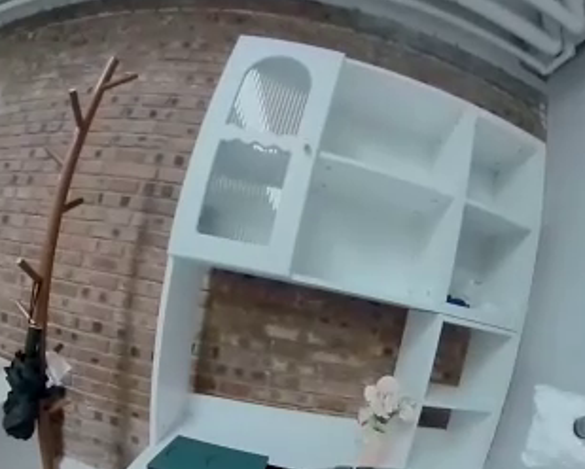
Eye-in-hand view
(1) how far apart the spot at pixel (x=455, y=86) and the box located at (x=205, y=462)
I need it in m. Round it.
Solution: 1.65 meters.
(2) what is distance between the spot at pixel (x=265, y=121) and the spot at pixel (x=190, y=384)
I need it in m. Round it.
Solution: 0.87 meters.
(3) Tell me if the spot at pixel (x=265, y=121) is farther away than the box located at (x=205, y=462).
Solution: Yes.
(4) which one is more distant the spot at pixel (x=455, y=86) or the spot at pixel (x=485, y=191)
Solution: The spot at pixel (x=455, y=86).
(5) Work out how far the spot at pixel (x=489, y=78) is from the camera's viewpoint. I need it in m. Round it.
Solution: 1.22 meters.
